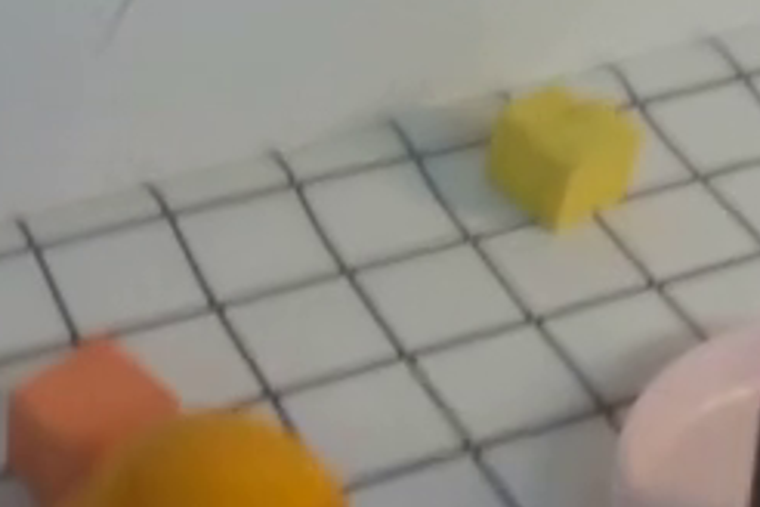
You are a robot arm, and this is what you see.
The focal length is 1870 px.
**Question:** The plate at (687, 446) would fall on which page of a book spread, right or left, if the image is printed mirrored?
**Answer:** left

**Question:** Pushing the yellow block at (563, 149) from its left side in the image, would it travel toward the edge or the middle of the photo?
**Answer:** the edge

